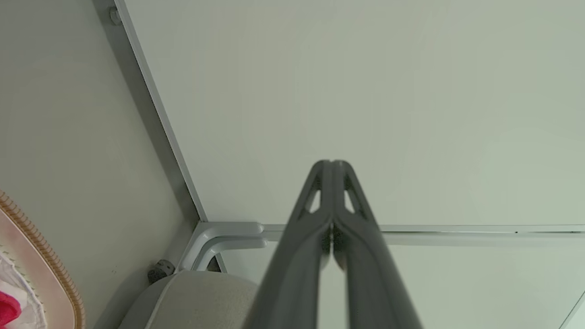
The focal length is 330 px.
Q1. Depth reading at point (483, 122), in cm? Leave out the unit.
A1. 63.5

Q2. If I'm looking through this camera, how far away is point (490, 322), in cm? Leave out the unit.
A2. 105.5

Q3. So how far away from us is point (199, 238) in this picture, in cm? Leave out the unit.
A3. 92.7

